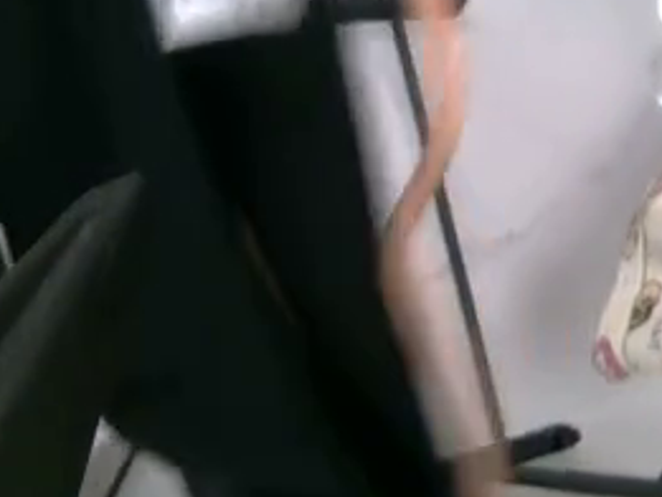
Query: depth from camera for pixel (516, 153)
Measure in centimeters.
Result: 134.6
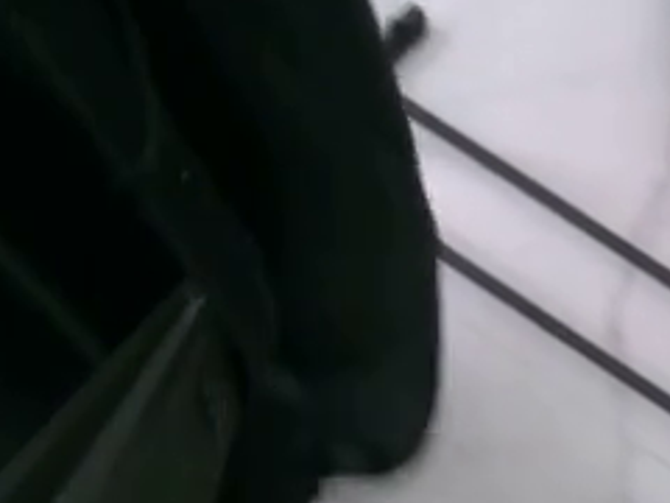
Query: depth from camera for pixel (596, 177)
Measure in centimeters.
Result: 115.7
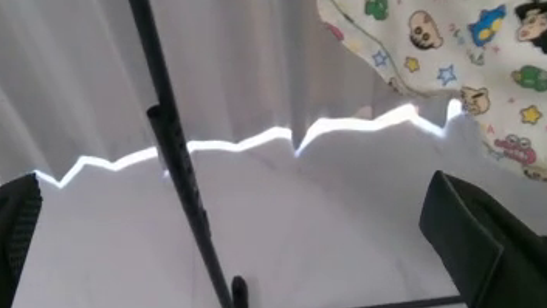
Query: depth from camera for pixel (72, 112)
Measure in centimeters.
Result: 142.8
